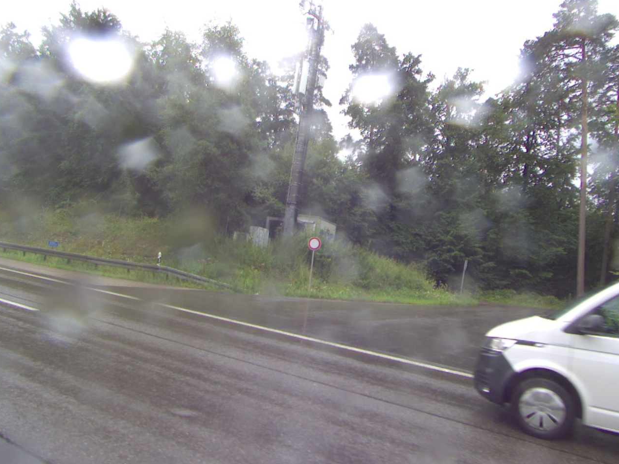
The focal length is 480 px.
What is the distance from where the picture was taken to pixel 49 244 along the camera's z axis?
24817 millimetres

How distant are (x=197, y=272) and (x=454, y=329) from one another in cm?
1197

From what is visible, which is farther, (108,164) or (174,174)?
(108,164)

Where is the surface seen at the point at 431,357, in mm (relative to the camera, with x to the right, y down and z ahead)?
(2527, 2496, 9823)

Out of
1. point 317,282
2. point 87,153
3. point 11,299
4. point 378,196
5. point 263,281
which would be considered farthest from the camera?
point 378,196

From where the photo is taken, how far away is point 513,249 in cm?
4822

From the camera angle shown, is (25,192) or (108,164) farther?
(25,192)

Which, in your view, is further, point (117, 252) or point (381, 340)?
point (117, 252)

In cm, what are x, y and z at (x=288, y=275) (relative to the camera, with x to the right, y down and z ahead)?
(-104, 211, 2436)

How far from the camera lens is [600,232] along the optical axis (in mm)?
53424

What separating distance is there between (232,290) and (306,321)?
402cm

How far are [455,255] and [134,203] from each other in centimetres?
2821

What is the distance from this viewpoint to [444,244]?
153ft

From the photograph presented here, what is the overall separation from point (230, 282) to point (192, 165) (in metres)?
7.29

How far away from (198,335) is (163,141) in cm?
2643

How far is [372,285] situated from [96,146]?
20455 millimetres

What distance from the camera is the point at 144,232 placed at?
83.4 feet

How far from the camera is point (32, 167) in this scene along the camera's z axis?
123 ft

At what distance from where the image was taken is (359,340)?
36.3 ft

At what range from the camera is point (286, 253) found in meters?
25.7

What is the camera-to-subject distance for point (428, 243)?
1847 inches

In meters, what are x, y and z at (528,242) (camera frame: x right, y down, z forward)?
(21.83, 1.08, 47.88)

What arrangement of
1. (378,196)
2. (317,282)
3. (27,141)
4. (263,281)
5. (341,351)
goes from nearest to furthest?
(341,351), (263,281), (317,282), (27,141), (378,196)
